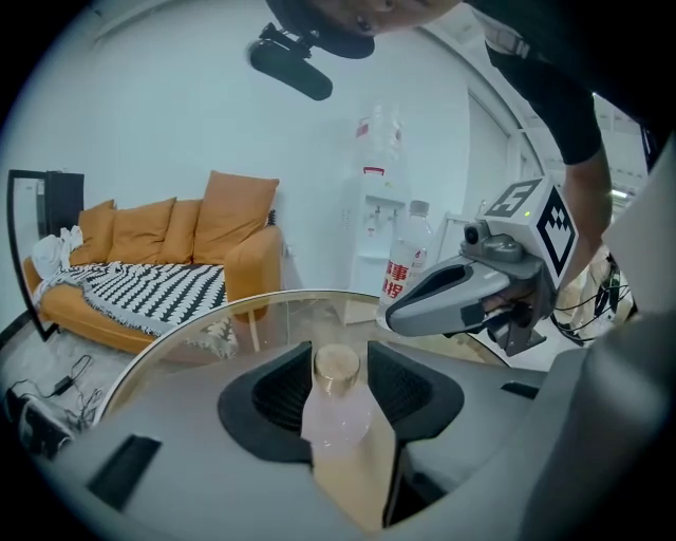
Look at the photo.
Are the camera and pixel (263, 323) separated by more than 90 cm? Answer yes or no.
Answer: No.
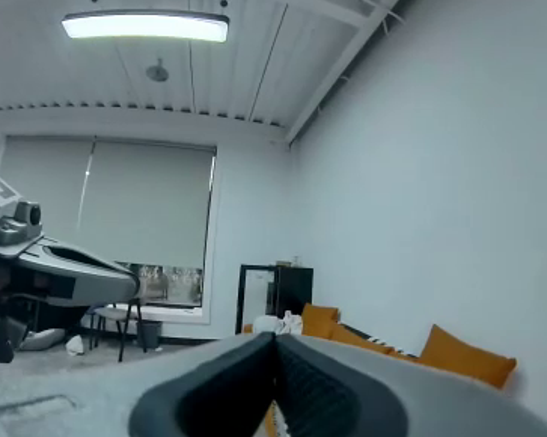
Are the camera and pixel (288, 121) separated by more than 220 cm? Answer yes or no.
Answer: Yes.
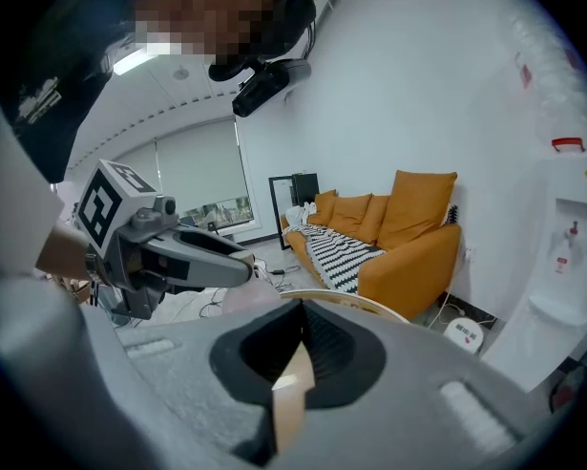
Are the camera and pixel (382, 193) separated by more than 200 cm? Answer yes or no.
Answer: No.
